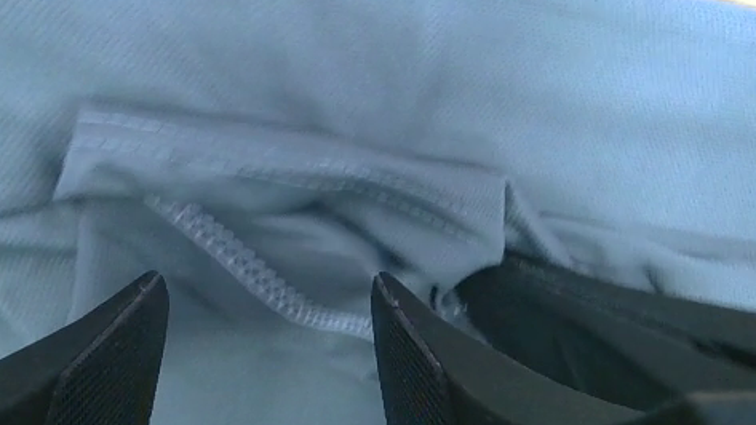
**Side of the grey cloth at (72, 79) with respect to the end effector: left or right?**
left

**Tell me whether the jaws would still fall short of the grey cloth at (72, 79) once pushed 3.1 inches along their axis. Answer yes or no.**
no

